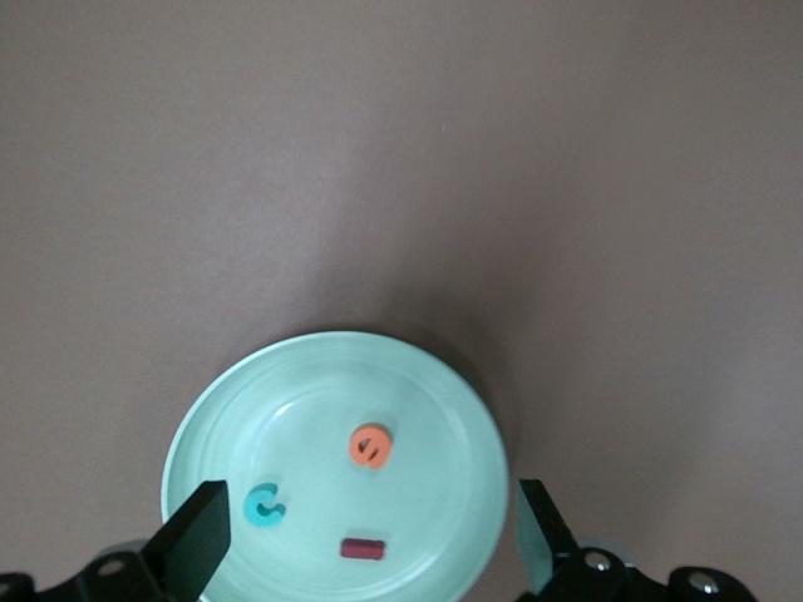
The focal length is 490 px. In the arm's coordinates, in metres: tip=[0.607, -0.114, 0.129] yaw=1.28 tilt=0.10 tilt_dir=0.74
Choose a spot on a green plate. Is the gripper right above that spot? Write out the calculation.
Green plate: at (271, 427)
Where the gripper would land: (369, 380)
Offset right in the image ≈ -0.059 m
Offset up in the image ≈ -0.026 m
Image right, in the arm's axes = (cos(yaw), sin(yaw)) = (cos(1.28), sin(1.28)) = (0.287, 0.958)
Image up, in the arm's axes = (-sin(yaw), cos(yaw)) = (-0.958, 0.287)
Move = offset right × image right + offset up × image up = -0.059 × (0.287, 0.958) + (-0.026) × (-0.958, 0.287) = (0.008, -0.064) m
Target = tip + move = (0.607, -0.114) + (0.008, -0.064) = (0.615, -0.178) m
Length of the move = √(0.008² + (-0.064)²) = 0.064 m
Lined up (within 0.02 m)? 0.064 ≥ 0.02, so no
